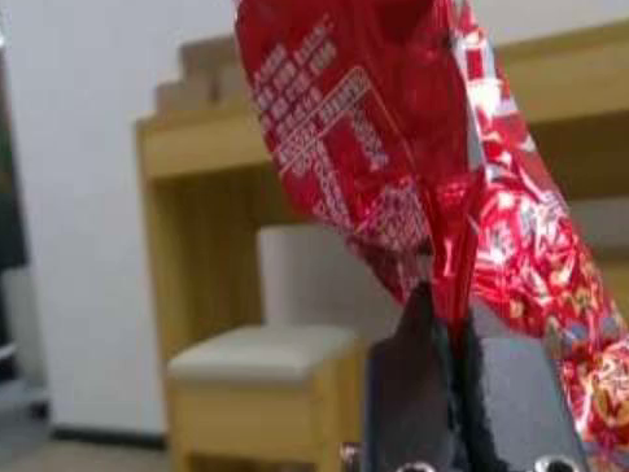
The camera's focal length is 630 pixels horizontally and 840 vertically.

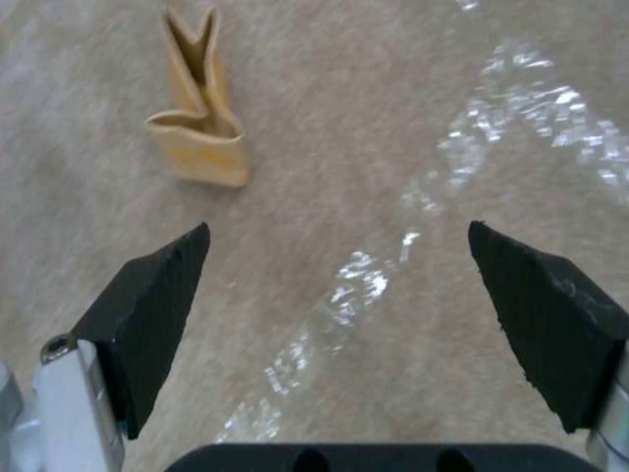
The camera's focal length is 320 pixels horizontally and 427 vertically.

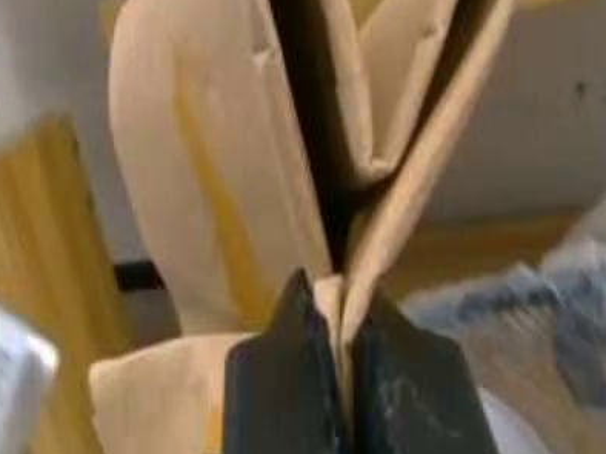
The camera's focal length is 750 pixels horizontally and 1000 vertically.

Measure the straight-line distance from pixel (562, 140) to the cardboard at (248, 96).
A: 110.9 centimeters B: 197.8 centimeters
A
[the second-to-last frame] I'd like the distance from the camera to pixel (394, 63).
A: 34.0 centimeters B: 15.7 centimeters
A
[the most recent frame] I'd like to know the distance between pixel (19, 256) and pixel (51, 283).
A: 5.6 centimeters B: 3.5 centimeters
A
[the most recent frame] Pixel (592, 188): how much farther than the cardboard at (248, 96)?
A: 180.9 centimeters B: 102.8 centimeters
B
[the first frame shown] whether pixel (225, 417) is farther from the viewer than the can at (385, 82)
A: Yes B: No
A
